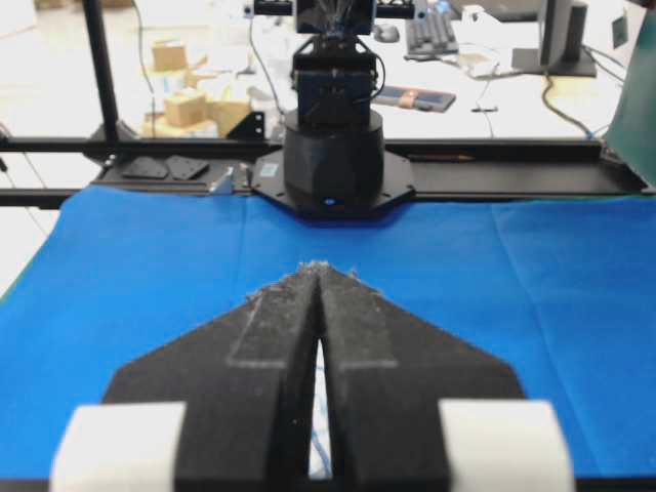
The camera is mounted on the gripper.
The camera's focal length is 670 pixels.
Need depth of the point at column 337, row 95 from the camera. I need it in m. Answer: The depth is 0.76 metres.
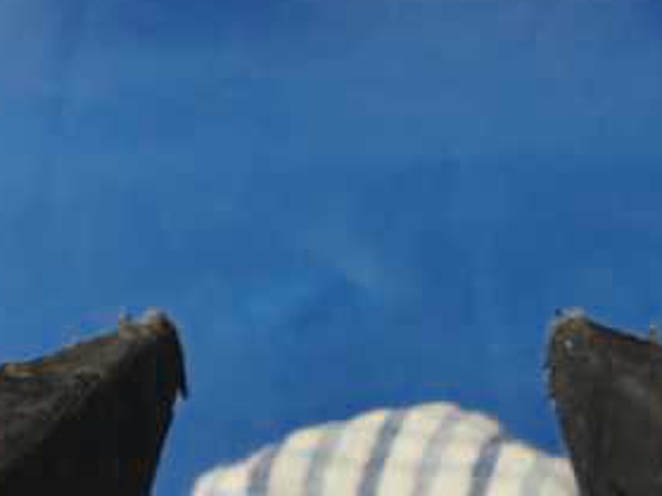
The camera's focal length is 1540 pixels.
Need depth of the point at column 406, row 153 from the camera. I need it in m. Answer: The depth is 0.57 metres.
